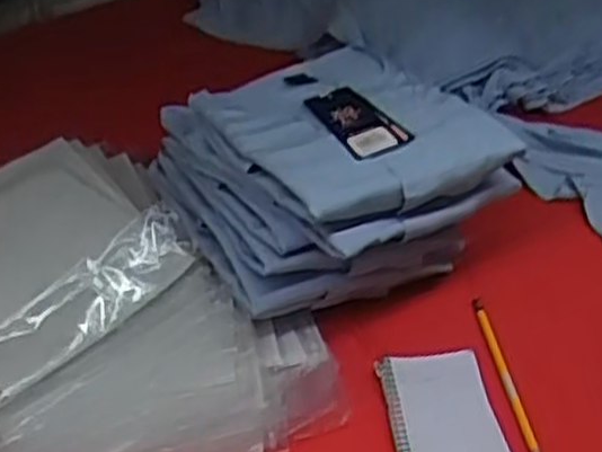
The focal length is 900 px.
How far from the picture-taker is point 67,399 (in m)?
0.740

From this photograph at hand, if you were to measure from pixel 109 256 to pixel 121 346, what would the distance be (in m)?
0.085

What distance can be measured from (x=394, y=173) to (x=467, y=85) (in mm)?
374

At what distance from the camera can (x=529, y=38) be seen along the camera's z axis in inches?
45.00

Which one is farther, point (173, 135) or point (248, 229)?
point (173, 135)

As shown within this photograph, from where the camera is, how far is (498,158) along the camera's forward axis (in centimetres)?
76.5

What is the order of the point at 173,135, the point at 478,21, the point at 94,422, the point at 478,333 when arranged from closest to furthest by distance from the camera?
the point at 94,422 → the point at 478,333 → the point at 173,135 → the point at 478,21

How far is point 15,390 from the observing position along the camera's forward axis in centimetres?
74.3

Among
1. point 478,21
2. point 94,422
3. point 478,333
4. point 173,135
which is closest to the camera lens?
point 94,422

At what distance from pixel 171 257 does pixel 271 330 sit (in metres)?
0.114

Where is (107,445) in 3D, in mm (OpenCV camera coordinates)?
(-152, 173, 704)

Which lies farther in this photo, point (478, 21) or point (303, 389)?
point (478, 21)

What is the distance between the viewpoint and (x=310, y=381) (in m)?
0.772

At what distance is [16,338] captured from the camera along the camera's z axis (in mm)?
751

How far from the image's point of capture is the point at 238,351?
0.751 metres

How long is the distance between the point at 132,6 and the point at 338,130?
2.111 ft

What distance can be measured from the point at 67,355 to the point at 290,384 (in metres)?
0.193

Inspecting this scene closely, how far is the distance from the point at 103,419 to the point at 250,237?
0.196m

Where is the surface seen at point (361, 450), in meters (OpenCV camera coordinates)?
(0.048, 0.180, 0.719)

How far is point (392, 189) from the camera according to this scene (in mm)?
722

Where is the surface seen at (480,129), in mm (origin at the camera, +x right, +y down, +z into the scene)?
(155, -83, 777)

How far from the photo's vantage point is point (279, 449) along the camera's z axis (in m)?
0.701

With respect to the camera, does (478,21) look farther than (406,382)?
Yes
